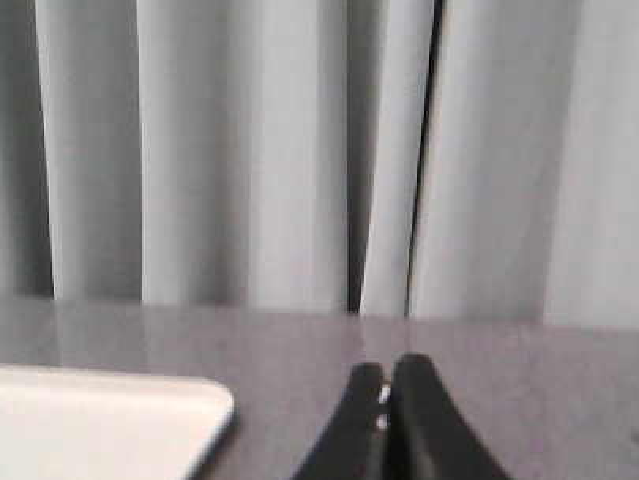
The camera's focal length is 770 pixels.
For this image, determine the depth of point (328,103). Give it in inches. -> Around 25.5 in.
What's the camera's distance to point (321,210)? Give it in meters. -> Approximately 0.670 m.
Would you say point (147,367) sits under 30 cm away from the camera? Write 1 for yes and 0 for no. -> 0
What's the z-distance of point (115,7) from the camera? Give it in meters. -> 0.708 m or so.
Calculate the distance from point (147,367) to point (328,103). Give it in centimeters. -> I'd say 25.3 cm.
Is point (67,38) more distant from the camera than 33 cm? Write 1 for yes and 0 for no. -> 1
